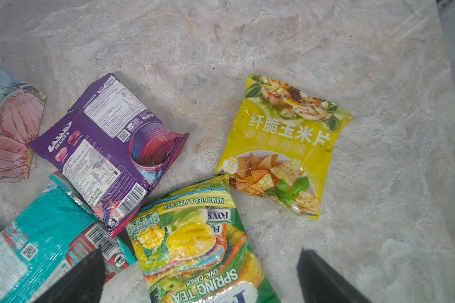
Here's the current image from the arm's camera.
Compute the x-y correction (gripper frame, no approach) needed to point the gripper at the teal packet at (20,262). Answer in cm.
left by 17.8, down by 10.1
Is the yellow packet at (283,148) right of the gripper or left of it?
right
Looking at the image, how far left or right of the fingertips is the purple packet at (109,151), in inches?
left by 4.1
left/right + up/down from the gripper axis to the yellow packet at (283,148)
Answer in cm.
right by 9.4, down by 2.0
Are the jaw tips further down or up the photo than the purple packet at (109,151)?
down
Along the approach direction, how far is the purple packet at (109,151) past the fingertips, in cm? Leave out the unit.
14.7
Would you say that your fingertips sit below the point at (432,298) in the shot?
no
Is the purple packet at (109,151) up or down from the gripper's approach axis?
down
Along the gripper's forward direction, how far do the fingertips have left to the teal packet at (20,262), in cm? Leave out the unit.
7.2
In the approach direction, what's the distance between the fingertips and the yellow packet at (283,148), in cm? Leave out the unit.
14.2
